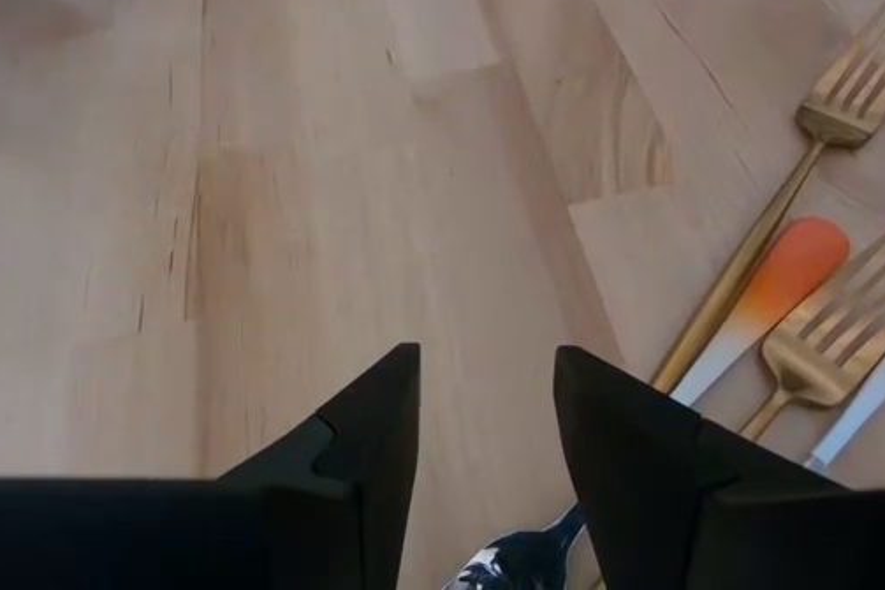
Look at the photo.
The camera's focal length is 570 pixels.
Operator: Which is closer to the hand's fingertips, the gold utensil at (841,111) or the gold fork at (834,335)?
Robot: gold fork
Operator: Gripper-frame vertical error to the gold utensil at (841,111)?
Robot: 0.042 m up
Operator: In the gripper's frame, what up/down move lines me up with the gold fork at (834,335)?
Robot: 0.022 m down
